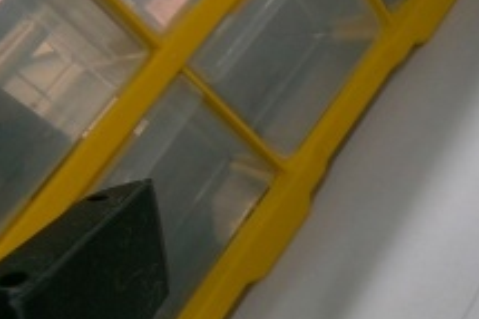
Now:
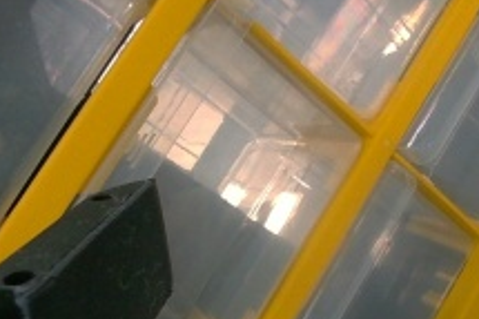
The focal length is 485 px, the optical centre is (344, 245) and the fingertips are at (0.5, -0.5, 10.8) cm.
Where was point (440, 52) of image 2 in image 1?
out of view
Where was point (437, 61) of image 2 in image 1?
out of view
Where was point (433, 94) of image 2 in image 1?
[226, 20]
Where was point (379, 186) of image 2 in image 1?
[166, 95]
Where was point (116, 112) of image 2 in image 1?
out of view
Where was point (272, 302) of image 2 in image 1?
[44, 187]
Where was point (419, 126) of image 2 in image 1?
[211, 46]
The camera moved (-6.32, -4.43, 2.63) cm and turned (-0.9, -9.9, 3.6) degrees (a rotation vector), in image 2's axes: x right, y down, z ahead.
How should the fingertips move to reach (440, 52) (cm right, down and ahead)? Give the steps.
Same point in image 1: out of view, so can't triangulate
Depth ≈ 21.5 cm
Right of the camera = (x − centre x) × depth / focal length = (440 − 344) × 21.5 / 485 = 4.3 cm
Down from the camera = (y − centre y) × depth / focal length = (52 − 245) × 21.5 / 485 = -8.6 cm
From the fingertips = (right, down, depth) − fingertips = (4.3, -8.6, 21.5) − (0.5, -0.5, 10.8) = (3.8, -8.1, 10.7) cm
Between the fingers? no
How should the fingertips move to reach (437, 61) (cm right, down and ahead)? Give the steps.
Same point in image 1: out of view, so can't triangulate
Depth ≈ 21.5 cm
Right of the camera = (x − centre x) × depth / focal length = (437 − 344) × 21.5 / 485 = 4.1 cm
Down from the camera = (y − centre y) × depth / focal length = (61 − 245) × 21.5 / 485 = -8.2 cm
From the fingertips = (right, down, depth) − fingertips = (4.1, -8.2, 21.5) − (0.5, -0.5, 10.8) = (3.6, -7.7, 10.7) cm
Between the fingers? no
